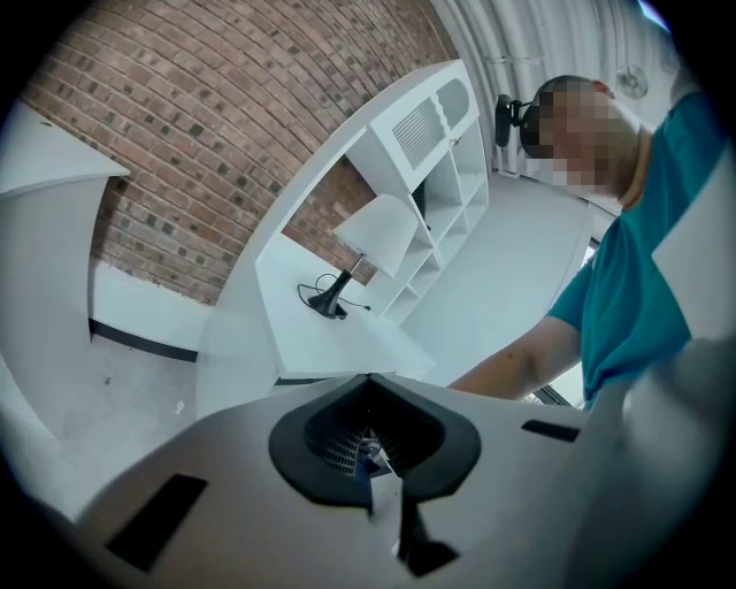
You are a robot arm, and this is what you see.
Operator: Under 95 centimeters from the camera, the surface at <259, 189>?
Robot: Yes.
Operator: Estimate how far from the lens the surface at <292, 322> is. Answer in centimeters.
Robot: About 34.1 centimeters.
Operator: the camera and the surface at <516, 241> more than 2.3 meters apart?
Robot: No.
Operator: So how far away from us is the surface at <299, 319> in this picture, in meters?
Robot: About 0.373 meters.
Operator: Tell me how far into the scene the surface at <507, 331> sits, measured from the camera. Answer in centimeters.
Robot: About 105.9 centimeters.
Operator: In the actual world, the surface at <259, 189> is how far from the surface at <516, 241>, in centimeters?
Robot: About 182.3 centimeters.
